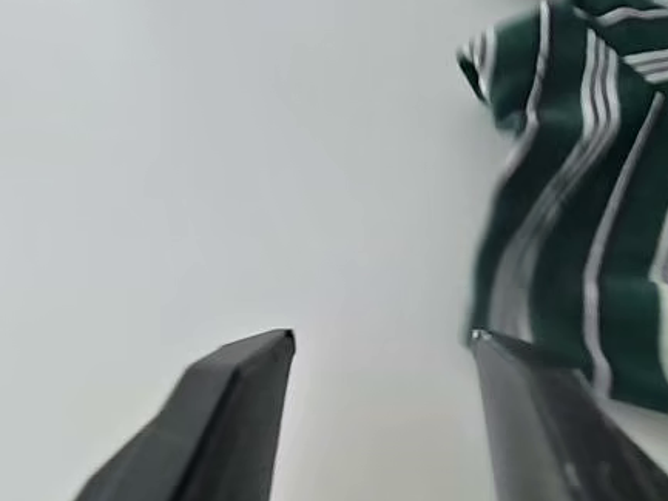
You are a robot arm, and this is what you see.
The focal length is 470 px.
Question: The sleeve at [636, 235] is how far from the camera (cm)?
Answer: 14.2 cm

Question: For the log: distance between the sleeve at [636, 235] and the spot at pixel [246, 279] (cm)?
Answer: 12.7 cm

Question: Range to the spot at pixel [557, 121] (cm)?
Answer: 16.3 cm

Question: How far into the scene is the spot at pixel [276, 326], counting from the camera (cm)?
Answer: 14.6 cm

